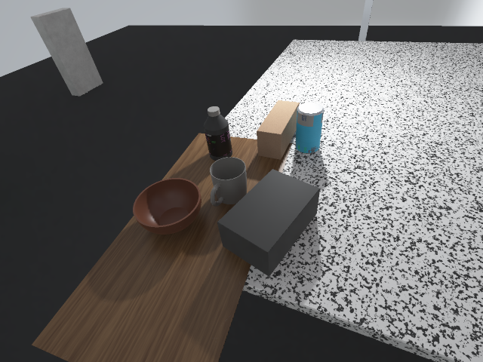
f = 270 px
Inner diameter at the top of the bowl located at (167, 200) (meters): 0.133
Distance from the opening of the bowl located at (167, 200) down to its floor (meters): 0.058
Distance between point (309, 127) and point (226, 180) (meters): 0.266
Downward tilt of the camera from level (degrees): 42
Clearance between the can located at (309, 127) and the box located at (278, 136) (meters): 0.019
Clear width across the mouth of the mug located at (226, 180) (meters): 0.077
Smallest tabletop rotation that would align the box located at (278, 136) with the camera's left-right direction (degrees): 66
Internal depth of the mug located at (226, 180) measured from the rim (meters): 0.077
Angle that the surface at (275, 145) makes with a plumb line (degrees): 0
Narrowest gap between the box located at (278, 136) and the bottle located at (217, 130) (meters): 0.073
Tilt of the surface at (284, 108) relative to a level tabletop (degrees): 0
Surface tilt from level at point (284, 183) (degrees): 0
